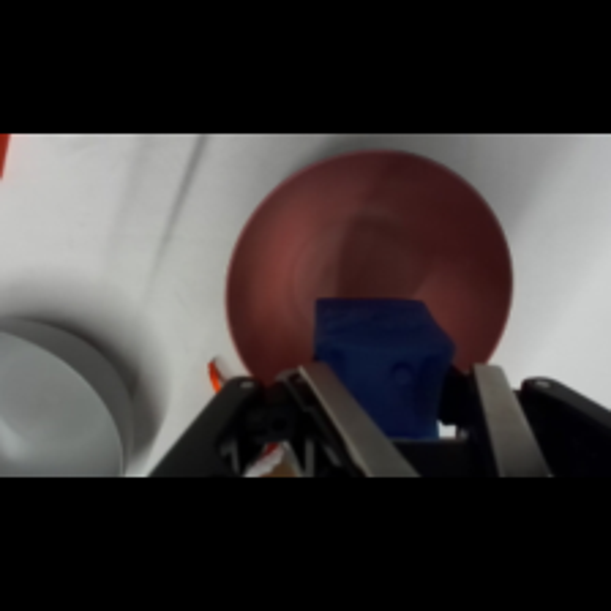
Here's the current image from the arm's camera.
### How much distance separates the camera from the spot at (325, 336) in meters?
0.130

### How far off is the spot at (328, 410) from the small dark-blue cube at (385, 364) in meters?
0.043

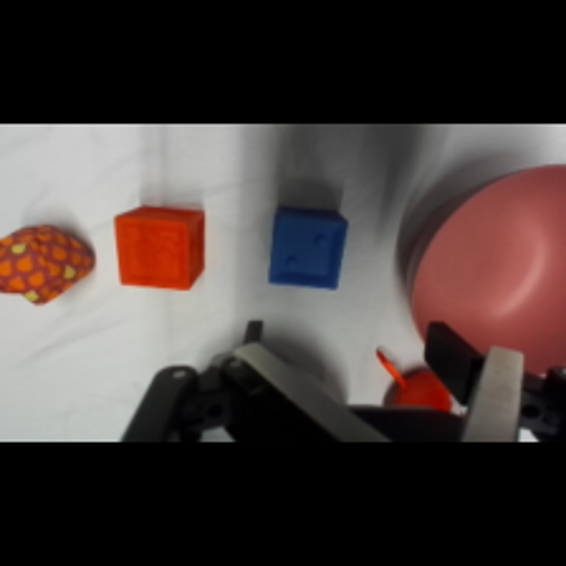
### How much distance separates the camera from the orange-red cube at (160, 246) in meters?
0.239

### How far off is the orange-red cube at (160, 246) from the blue cube at (309, 246) in meters?
0.116

